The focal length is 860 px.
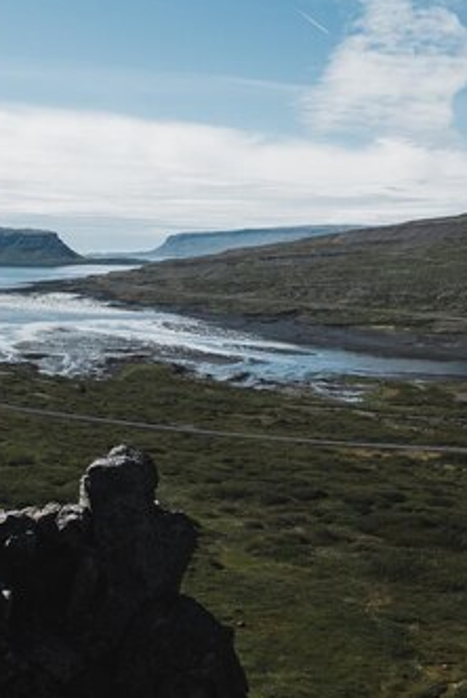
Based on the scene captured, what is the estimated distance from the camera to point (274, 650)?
42.5 meters

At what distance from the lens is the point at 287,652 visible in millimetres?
42337

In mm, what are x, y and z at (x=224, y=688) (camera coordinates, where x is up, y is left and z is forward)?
(-6817, 181, 18260)

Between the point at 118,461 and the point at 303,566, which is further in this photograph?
the point at 303,566

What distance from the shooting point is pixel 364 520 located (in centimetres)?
6568

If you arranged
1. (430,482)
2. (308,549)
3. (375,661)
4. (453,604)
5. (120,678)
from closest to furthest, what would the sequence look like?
(120,678) < (375,661) < (453,604) < (308,549) < (430,482)

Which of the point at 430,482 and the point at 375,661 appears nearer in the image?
the point at 375,661

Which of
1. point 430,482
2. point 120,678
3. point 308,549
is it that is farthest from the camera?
point 430,482

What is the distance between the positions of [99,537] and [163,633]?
7.56 ft

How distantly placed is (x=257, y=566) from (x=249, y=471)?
81.4 ft

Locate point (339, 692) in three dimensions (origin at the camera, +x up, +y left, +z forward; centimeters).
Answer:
(-1464, -458, 3867)

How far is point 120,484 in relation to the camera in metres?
19.0

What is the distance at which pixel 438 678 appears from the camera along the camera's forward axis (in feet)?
133

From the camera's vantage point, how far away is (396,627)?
4616 centimetres

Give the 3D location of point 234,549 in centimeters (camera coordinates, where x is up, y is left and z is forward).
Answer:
(-1302, -9, 5794)

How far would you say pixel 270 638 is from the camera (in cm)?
4390

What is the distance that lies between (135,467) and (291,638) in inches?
1083

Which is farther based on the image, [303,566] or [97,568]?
[303,566]

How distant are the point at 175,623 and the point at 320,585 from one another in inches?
1370

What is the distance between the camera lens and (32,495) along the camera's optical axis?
2508 inches

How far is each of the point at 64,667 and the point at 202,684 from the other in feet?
10.3

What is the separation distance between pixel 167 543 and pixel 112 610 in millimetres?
1902

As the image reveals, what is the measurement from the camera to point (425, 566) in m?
55.8
